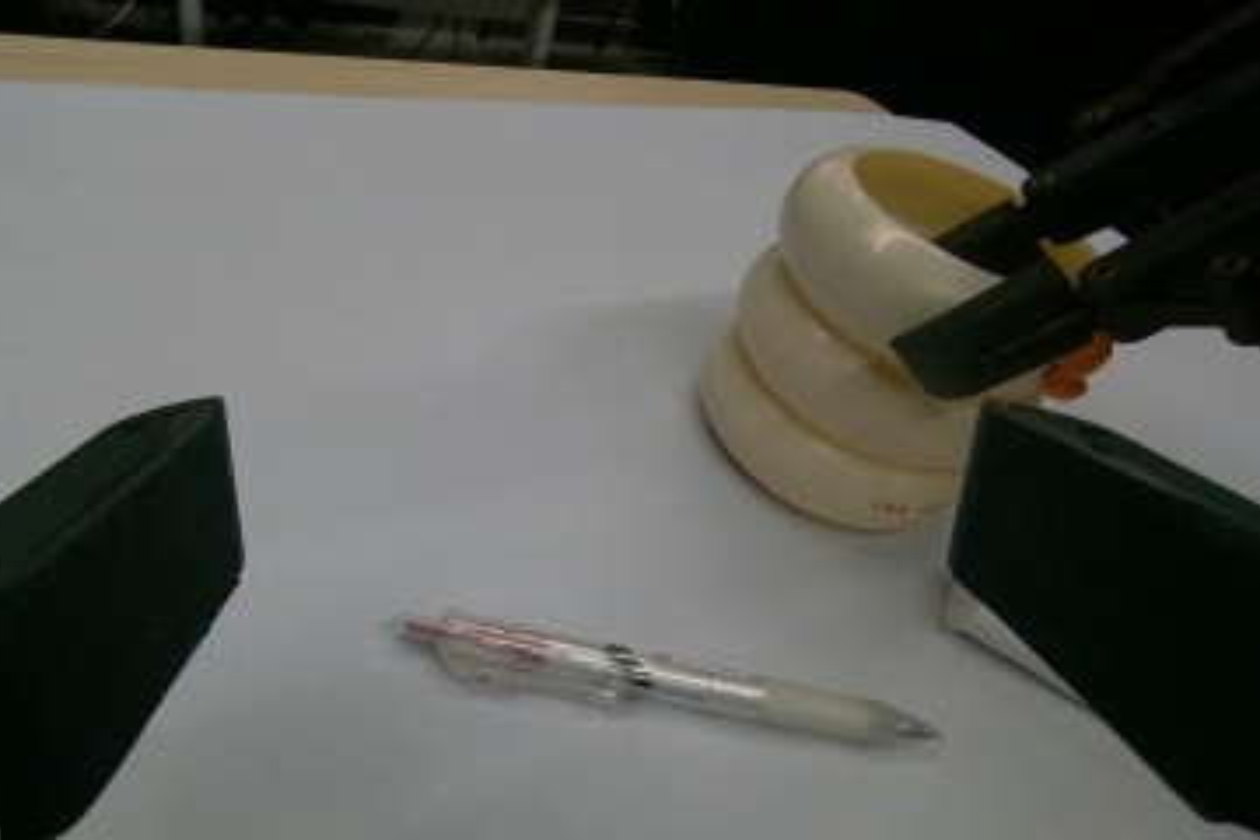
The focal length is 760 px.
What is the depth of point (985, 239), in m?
0.21
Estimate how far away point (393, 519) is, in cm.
21.9
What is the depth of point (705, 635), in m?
0.22
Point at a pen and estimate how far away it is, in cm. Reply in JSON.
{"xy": [505, 656], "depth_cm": 19.0}
